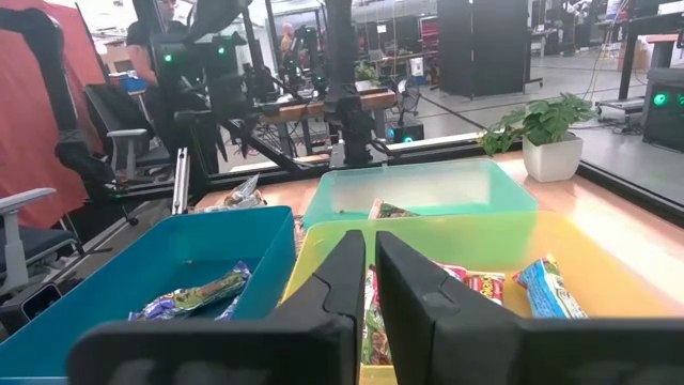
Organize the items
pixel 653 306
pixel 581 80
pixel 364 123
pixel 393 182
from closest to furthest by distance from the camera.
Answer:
pixel 653 306
pixel 393 182
pixel 364 123
pixel 581 80

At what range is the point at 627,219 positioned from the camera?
16.89 inches

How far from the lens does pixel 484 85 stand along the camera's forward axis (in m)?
4.16

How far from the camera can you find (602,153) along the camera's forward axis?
2.61 meters

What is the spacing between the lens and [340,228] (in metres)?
0.36

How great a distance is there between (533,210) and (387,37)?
4.21 meters

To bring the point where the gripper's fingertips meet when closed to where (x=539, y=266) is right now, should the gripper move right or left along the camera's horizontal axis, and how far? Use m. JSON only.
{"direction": "right", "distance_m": 0.175}

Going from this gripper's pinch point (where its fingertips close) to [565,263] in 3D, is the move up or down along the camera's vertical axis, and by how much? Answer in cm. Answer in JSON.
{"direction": "down", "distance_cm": 4.7}

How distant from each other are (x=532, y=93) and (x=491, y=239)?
413.2 cm

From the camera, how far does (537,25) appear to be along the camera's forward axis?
403.2 cm

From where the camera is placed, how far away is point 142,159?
2.32 m

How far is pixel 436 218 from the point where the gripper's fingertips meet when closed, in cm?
25.8

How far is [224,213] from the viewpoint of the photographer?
45.0cm

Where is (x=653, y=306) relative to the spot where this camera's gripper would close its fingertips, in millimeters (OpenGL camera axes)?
(192, -55, -115)

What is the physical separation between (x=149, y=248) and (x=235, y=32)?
38.2 centimetres

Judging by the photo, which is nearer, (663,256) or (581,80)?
(663,256)

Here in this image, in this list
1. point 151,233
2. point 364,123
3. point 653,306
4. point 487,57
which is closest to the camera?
point 653,306

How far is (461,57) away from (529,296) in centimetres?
445.2

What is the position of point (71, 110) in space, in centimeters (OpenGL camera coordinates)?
(-54.1, 16.5, -68.4)

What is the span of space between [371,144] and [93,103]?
2.24 metres

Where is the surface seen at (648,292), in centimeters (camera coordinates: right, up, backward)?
(20.4, -6.6, -22.9)

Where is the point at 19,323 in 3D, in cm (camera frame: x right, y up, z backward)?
(-32.1, -13.0, -34.3)

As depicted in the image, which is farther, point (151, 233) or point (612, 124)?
point (612, 124)

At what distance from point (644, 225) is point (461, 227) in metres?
0.25

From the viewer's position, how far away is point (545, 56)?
13.646 ft

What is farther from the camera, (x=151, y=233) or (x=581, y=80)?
(x=581, y=80)

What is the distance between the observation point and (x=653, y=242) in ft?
1.25
